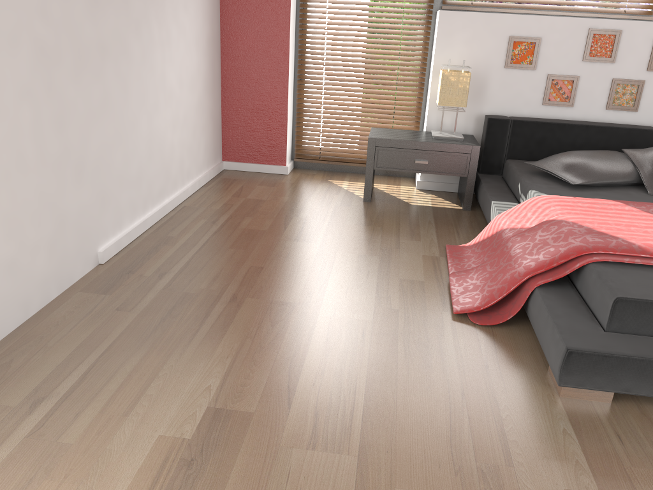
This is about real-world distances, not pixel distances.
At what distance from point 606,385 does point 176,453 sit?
51.3 inches

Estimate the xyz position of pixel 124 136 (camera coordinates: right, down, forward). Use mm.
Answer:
(-971, -520, 2721)

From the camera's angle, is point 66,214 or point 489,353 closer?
point 489,353

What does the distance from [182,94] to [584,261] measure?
2.44 meters

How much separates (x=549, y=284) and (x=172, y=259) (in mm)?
1667

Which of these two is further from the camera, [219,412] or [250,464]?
[219,412]

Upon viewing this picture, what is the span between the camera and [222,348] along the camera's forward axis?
6.51 ft

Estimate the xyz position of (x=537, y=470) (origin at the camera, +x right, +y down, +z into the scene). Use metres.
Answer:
(0.56, 0.60, 1.51)

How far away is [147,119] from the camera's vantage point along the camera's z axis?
2.96m

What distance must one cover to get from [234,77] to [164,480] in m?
3.24

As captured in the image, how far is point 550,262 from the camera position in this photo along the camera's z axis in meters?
2.18

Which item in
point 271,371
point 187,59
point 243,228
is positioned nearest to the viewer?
point 271,371

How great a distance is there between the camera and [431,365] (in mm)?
1950

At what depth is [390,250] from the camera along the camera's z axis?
9.65ft

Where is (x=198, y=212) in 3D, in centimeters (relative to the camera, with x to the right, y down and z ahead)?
(-76, -19, 334)

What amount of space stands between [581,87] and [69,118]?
3.13 metres

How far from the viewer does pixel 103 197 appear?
257 cm

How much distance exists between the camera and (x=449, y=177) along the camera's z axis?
405cm

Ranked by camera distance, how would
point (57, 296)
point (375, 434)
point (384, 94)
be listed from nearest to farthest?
point (375, 434) → point (57, 296) → point (384, 94)

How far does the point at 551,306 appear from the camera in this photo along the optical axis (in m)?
2.01

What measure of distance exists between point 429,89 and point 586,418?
2.76 m

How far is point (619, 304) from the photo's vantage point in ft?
5.98

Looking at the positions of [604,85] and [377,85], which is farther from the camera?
[377,85]
